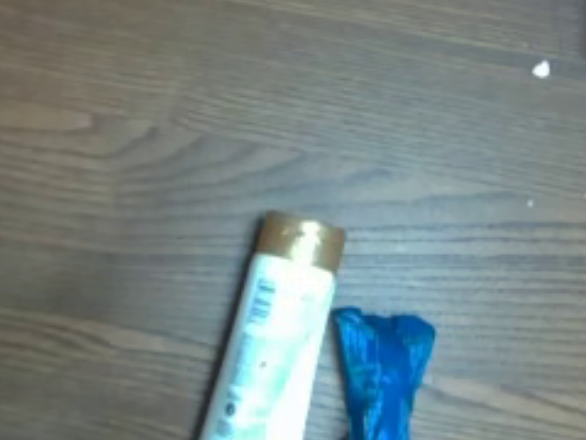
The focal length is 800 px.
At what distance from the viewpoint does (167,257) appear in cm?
47.6

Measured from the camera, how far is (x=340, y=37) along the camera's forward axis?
0.508 meters

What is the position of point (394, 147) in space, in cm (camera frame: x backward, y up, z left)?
(-50.1, 4.5, -6.3)

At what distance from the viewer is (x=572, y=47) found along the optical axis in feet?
1.720

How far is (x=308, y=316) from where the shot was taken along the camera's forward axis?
1.442 feet

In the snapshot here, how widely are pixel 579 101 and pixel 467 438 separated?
0.227 metres

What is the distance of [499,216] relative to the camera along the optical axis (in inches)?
19.77

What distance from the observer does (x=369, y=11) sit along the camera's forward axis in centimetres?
51.3

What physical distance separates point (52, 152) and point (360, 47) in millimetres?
204

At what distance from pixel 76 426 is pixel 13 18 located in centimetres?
25.2

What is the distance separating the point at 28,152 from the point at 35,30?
78mm

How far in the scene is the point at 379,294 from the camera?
487 mm

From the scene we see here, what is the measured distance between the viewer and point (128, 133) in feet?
1.588

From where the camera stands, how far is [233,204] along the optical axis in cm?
48.5

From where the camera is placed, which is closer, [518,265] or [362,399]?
[362,399]

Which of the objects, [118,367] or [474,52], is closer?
[118,367]

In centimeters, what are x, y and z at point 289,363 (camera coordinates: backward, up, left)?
(-43.7, -7.8, 0.3)

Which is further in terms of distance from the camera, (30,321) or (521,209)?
(521,209)

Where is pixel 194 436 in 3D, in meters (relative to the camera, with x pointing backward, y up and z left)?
(-0.463, -0.126, 0.058)

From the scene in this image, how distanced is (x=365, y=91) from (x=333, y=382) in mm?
182

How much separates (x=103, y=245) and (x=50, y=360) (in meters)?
0.073
